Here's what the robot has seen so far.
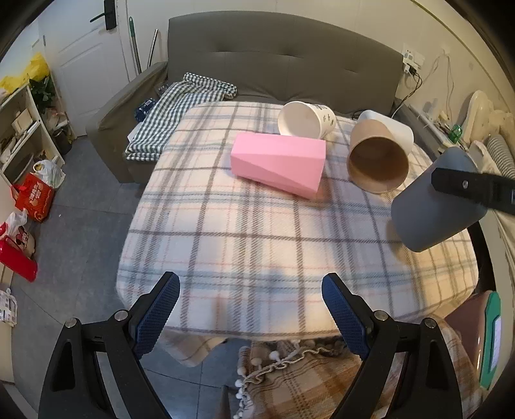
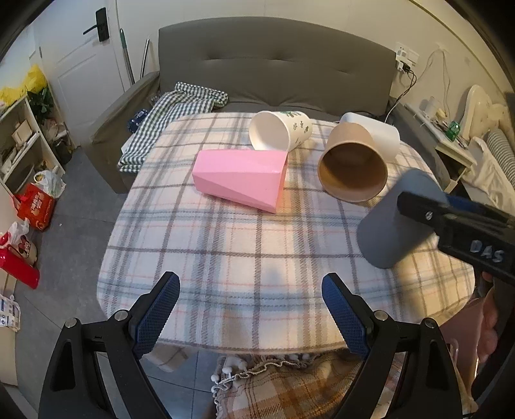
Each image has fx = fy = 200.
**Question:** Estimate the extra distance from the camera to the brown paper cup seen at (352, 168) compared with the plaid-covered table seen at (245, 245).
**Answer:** 7 cm

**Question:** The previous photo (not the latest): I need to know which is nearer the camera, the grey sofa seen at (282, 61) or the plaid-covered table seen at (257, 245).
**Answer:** the plaid-covered table

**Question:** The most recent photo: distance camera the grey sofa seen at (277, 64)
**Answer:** 67 cm

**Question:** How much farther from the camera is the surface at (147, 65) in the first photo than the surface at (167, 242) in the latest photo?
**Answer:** 51 cm

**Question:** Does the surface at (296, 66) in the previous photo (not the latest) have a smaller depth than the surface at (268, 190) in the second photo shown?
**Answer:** nope

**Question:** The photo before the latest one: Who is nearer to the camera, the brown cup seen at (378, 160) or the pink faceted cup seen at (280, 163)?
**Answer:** the pink faceted cup

